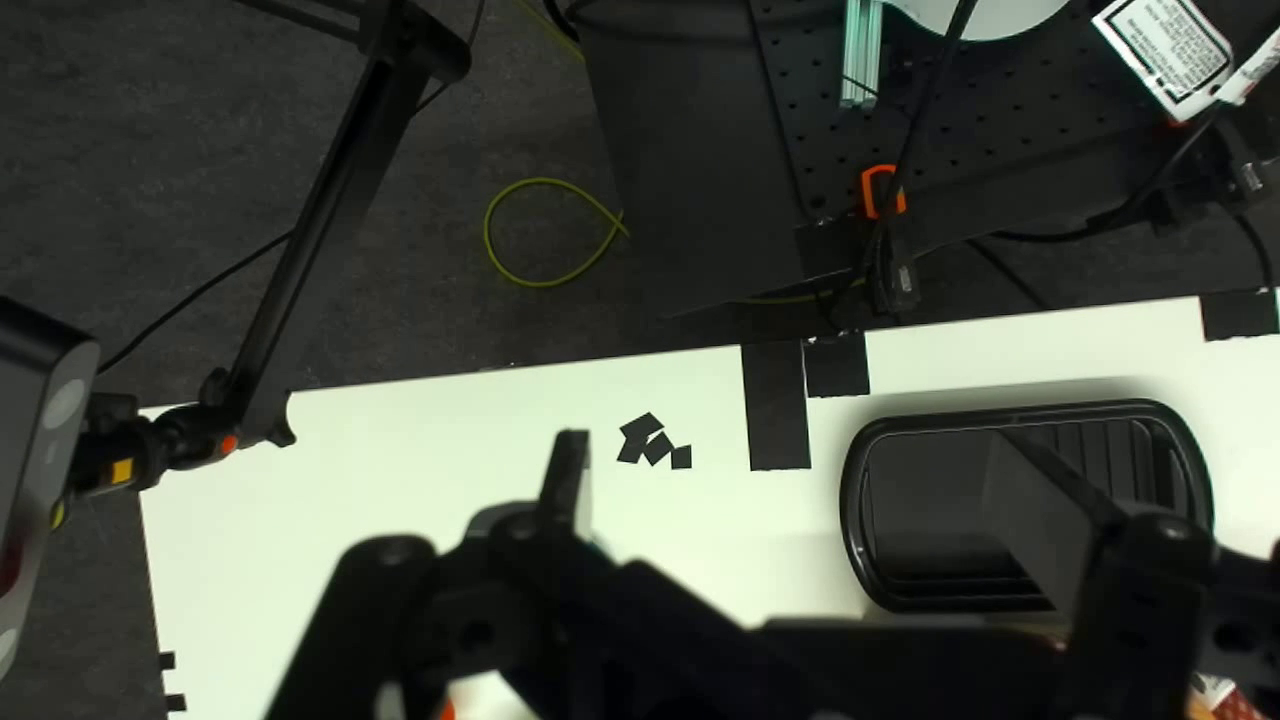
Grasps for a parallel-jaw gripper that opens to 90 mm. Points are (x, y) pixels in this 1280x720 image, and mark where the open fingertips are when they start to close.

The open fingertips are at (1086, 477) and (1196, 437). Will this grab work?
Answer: Yes

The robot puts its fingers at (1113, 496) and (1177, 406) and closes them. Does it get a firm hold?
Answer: Yes

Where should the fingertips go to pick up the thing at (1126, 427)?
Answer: [[1097, 487], [1187, 413]]

